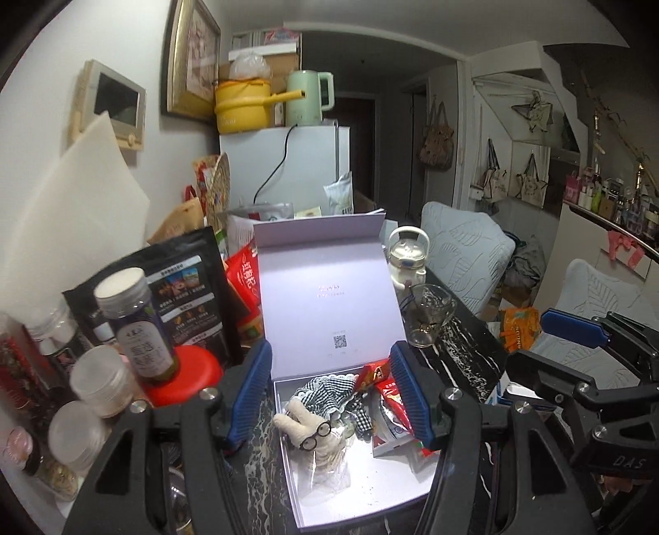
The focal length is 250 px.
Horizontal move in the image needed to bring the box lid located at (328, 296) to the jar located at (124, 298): left.
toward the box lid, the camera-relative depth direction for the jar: farther
